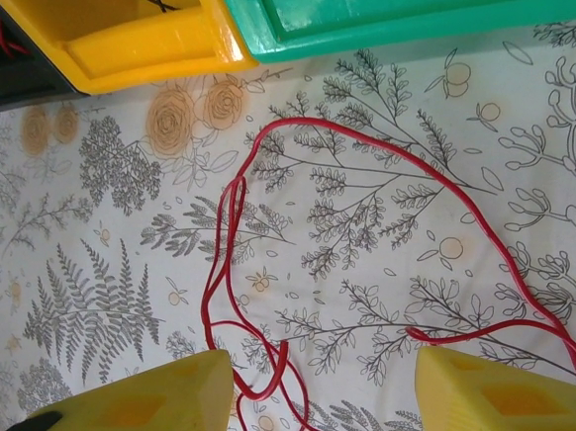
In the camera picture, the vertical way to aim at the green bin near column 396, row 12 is up.
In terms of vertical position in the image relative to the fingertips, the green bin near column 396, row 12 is further up.
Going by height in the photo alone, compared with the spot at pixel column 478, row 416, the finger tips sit higher.
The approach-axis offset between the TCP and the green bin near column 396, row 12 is 0.075 m.
